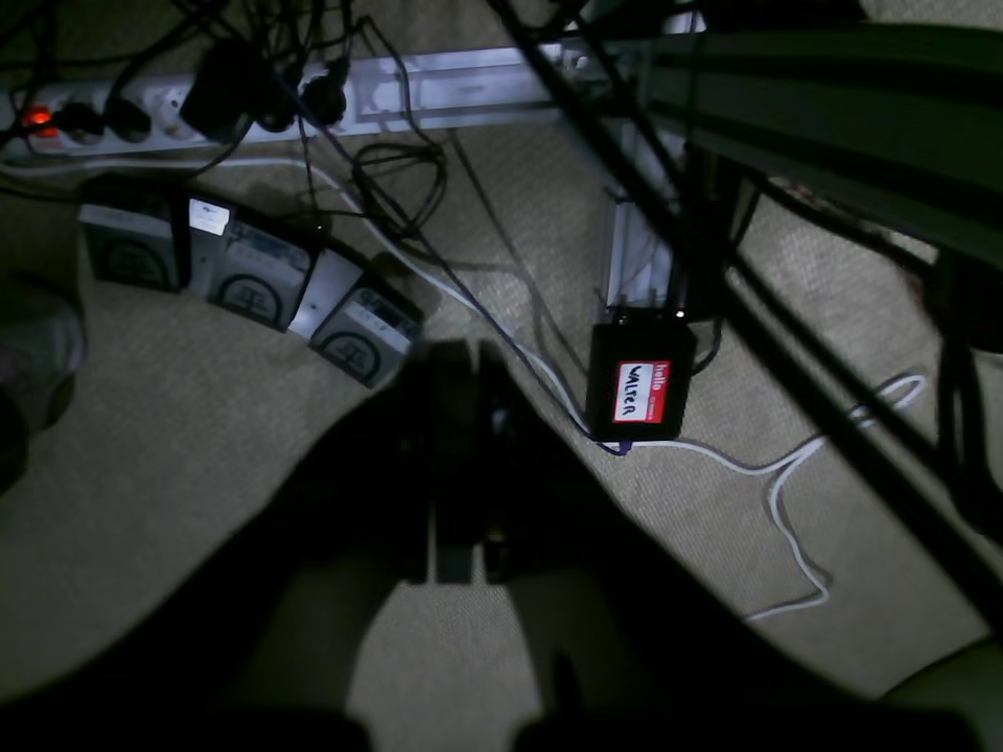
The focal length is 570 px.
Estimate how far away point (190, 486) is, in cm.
76.3
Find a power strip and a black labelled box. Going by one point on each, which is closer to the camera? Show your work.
Power strip: pixel (170, 109), depth ≈ 46.1 cm
Black labelled box: pixel (640, 382), depth ≈ 59.1 cm
Depths: 46.1 < 59.1
Answer: power strip
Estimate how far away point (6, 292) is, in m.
0.630
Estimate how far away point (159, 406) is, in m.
0.705
